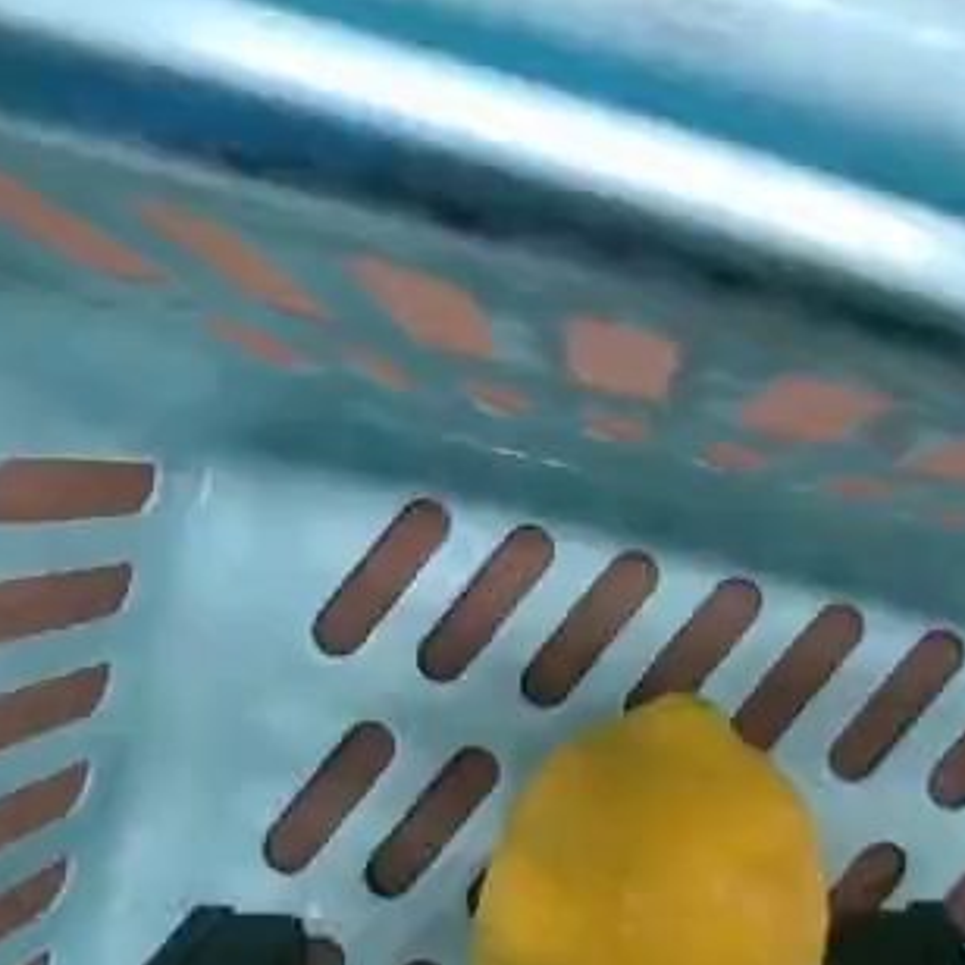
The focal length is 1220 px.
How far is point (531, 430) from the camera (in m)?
0.213
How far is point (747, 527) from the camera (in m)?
0.247
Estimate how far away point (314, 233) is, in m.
0.093
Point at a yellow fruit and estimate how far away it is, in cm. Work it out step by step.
Location: (643, 932)
Edges: (472, 964), (827, 905)
Size in pixels = √((827 − 472)² + (964 − 905)²) = 360 px
Physical size ≈ 6.3 cm
Distance from the camera = focal length × physical size / size in pixels = 1220 × 6.3 / 360 = 21.4 cm
